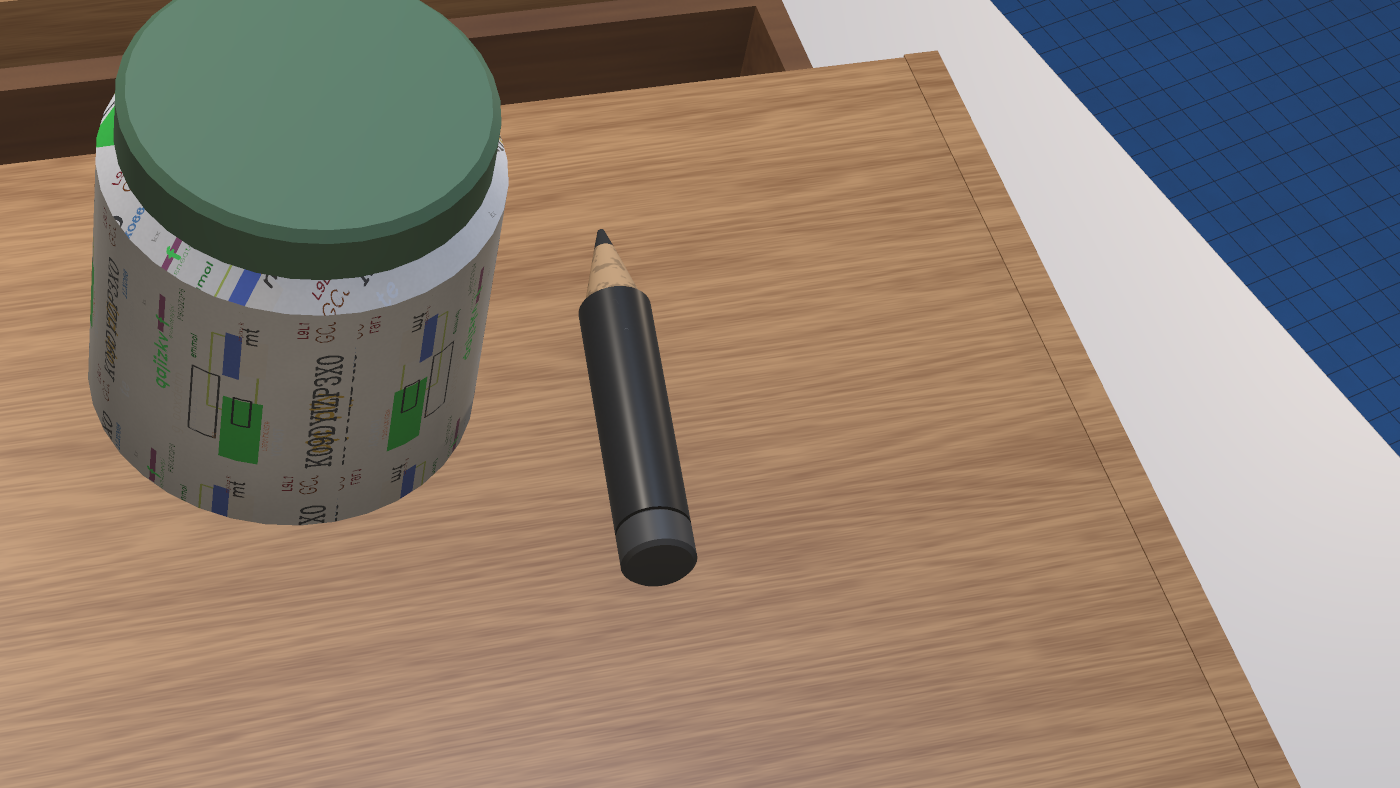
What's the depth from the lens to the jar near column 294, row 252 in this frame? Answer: 717 mm
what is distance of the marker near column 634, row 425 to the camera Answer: 799 mm
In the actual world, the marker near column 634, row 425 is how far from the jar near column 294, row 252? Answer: 112 mm
